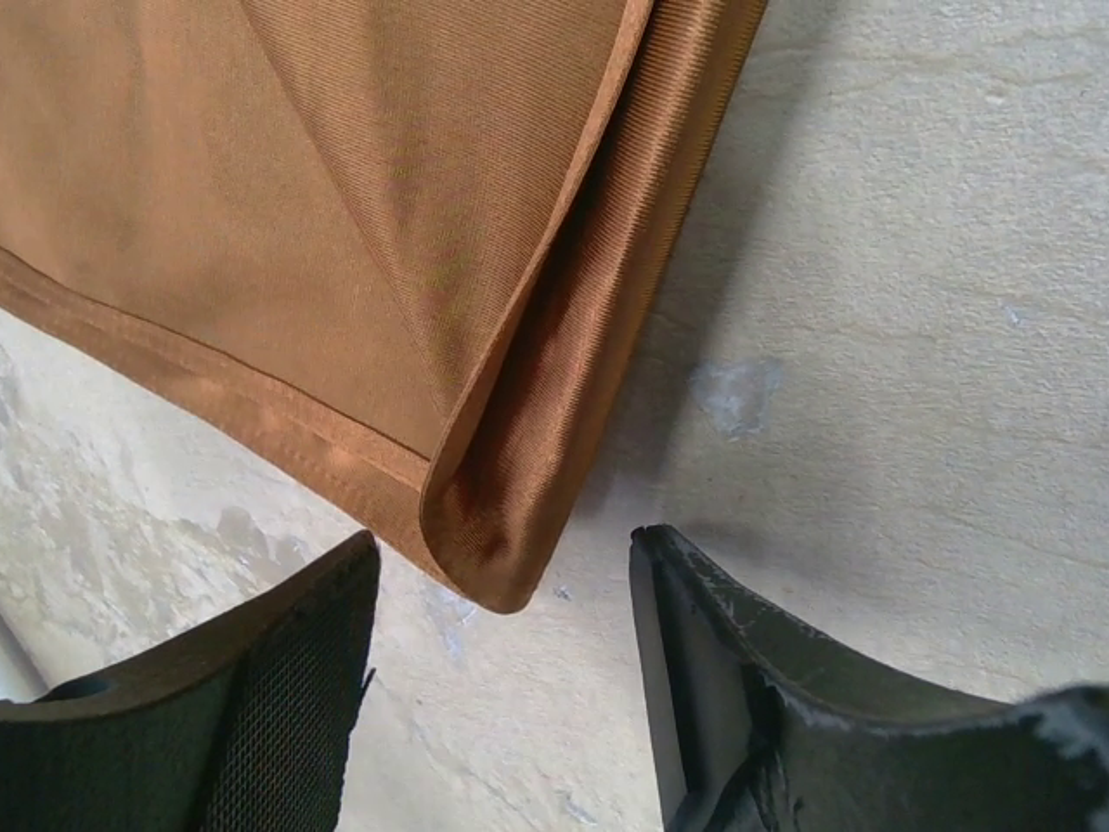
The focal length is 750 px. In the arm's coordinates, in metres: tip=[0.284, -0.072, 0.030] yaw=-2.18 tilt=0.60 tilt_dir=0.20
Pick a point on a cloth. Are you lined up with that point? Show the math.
Cloth: pixel (326, 203)
Spot straight below the gripper: (516, 549)
Gap right in the image ≈ -0.048 m
Gap up in the image ≈ 0.062 m
Image right, in the arm's axes = (cos(yaw), sin(yaw)) = (cos(-2.18), sin(-2.18)) = (-0.572, -0.820)
Image up, in the arm's axes = (-sin(yaw), cos(yaw)) = (0.820, -0.572)
Move = gap right × image right + gap up × image up = -0.048 × (-0.572, -0.820) + 0.062 × (0.820, -0.572) = (0.078, 0.004) m
New position = tip + move = (0.284, -0.072) + (0.078, 0.004) = (0.362, -0.068) m
Length of the move = √(0.078² + 0.004²) = 0.078 m
Lined up (within 0.02 m)? 0.078 ≥ 0.02, so no
